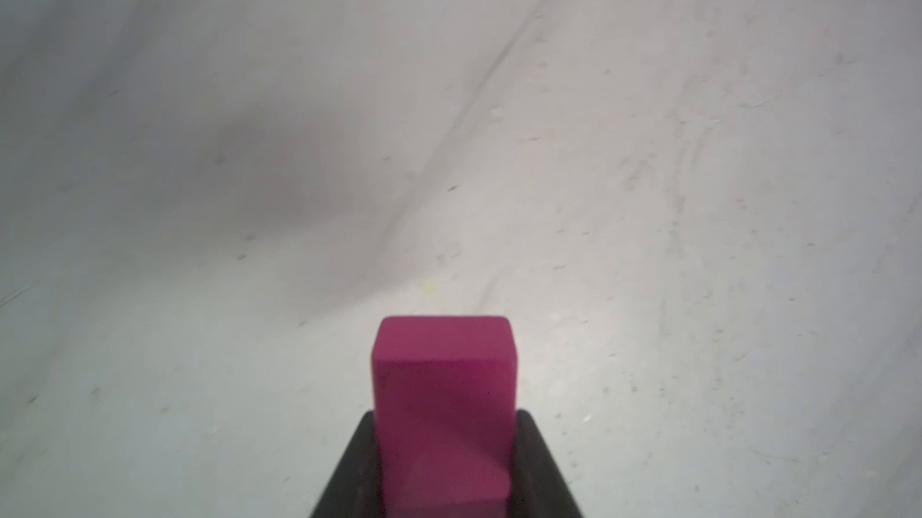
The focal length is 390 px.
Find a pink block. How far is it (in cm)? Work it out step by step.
Pixel: (445, 360)
Endpoints: (377, 440), (513, 440)
Size in pixels = 513 - 377 = 136 px
Real size ≈ 2.7 cm
Depth = focal length * real size / size in pixels = 390 * 2.7 / 136 = 7.7 cm
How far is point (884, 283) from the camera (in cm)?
20.1
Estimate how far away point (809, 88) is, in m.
0.180
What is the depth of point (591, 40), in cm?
15.9
